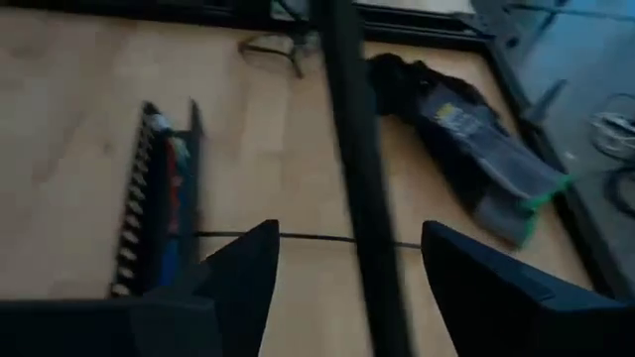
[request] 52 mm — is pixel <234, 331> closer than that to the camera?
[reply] Nope.
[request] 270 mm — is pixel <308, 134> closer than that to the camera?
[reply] Nope.
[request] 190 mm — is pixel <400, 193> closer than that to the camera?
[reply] Nope.
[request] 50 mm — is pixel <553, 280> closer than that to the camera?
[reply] Nope.
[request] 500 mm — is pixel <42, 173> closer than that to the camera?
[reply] Yep.
